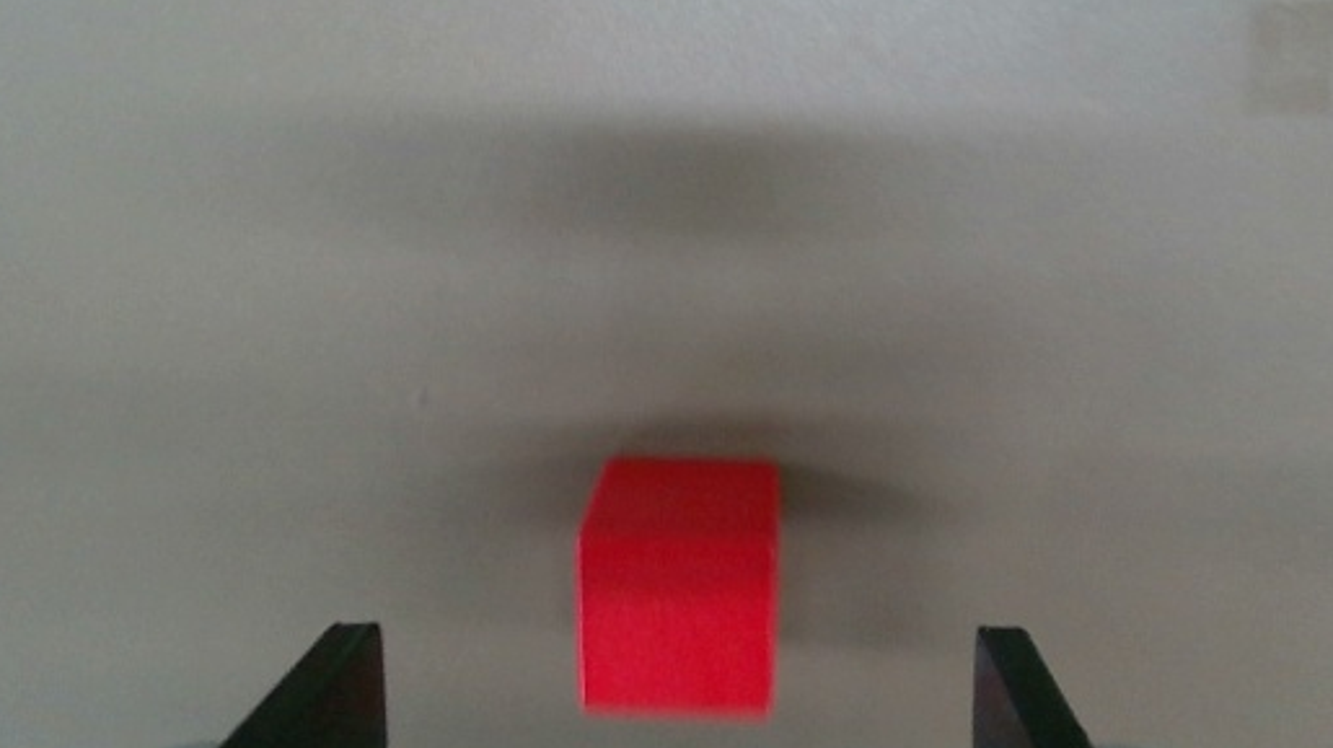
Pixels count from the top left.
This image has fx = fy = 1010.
The span of the deep red cube from edge to edge is 5 cm.
Relative to the camera, the deep red cube sits at a depth of 24 cm.
